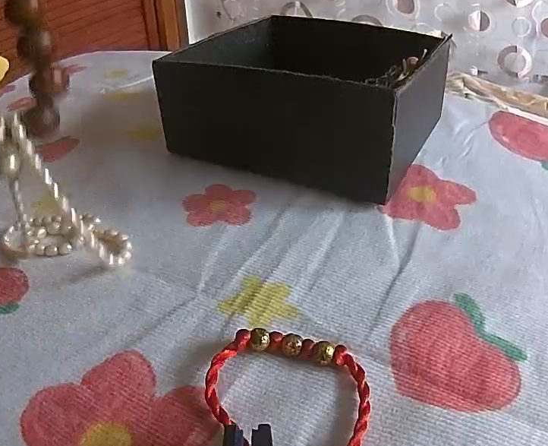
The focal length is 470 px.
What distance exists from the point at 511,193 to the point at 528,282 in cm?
7.2

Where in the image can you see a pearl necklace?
(56, 224)

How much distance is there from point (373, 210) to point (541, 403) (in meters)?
0.11

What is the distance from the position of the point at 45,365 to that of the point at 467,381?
0.473 ft

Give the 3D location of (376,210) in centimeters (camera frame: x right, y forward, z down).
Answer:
(4.7, 21.4, -0.7)

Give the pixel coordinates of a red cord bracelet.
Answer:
[288,391]

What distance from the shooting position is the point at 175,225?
0.679ft

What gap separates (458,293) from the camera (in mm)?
170

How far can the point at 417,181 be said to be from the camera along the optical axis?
0.24m

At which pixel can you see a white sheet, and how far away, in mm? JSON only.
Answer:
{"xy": [515, 239], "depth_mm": 198}

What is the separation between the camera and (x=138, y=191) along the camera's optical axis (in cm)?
23.3

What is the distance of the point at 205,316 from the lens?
162 millimetres

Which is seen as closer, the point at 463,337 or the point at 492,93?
the point at 463,337

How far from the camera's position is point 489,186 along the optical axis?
0.771ft

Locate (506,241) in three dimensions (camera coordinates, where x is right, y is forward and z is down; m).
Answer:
(0.107, 0.197, 0.004)

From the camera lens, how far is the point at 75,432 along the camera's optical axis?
123mm

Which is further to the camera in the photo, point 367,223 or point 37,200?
point 37,200

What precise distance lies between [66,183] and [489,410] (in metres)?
0.23

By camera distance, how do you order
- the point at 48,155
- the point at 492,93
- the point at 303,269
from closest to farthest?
the point at 303,269, the point at 48,155, the point at 492,93

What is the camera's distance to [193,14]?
7.404 feet
